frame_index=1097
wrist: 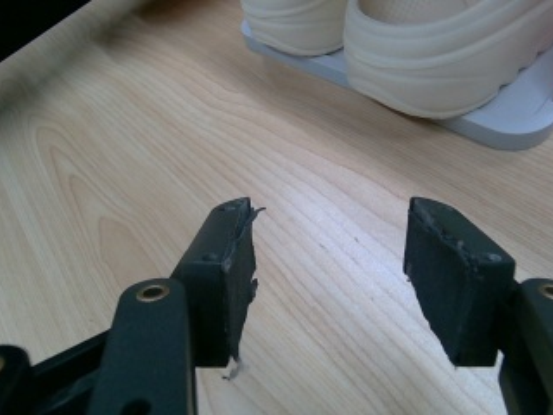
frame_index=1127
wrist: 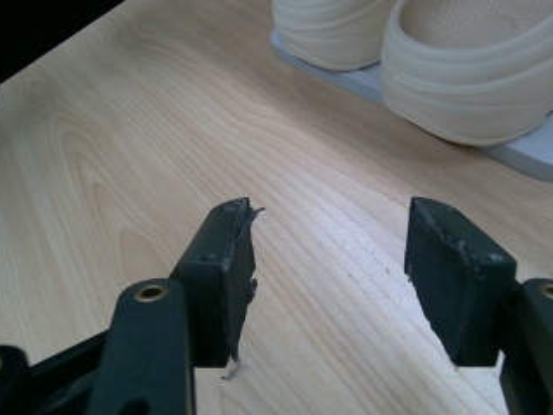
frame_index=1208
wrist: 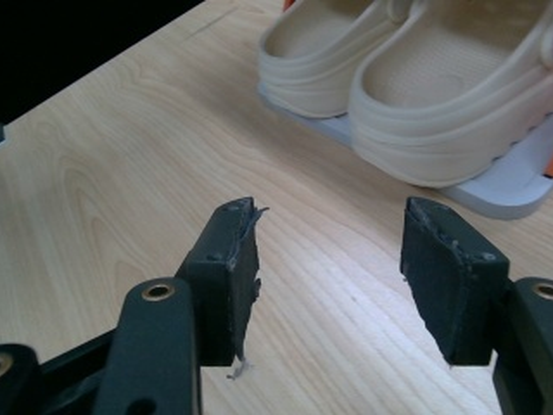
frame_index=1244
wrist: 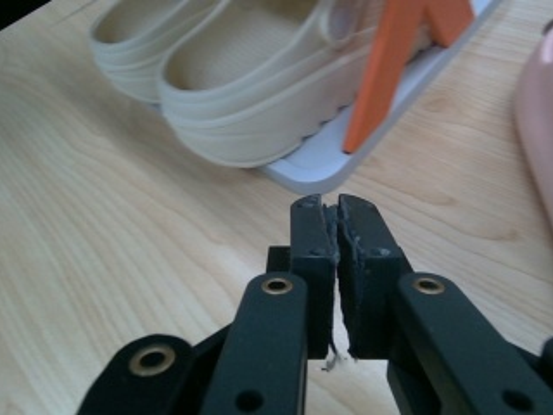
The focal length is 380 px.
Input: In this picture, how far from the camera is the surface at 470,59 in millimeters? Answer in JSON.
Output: {"answer_mm": 246}
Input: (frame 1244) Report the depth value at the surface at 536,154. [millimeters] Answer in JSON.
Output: {"answer_mm": 175}
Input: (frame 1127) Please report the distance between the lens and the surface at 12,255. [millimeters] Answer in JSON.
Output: {"answer_mm": 273}
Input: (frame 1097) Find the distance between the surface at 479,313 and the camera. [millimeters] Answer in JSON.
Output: {"answer_mm": 71}
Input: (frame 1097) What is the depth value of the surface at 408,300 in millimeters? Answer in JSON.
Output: {"answer_mm": 163}
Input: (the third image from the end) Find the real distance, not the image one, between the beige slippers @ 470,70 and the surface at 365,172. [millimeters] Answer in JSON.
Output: {"answer_mm": 77}
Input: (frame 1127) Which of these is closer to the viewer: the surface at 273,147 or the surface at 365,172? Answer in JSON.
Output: {"answer": "surface at 365,172"}
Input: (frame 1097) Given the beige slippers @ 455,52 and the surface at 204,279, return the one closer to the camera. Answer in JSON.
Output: {"answer": "surface at 204,279"}
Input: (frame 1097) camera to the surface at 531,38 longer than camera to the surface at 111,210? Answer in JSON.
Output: {"answer": false}
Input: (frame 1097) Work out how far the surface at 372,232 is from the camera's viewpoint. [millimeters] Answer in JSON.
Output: {"answer_mm": 186}
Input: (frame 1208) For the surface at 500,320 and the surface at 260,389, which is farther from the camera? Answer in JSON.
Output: {"answer": "surface at 260,389"}
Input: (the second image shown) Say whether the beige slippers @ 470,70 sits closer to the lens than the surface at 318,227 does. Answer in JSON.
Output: {"answer": true}
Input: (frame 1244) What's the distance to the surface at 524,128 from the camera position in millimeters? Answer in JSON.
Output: {"answer_mm": 186}
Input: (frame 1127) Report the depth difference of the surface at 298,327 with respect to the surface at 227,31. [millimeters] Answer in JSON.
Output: {"answer_mm": -171}
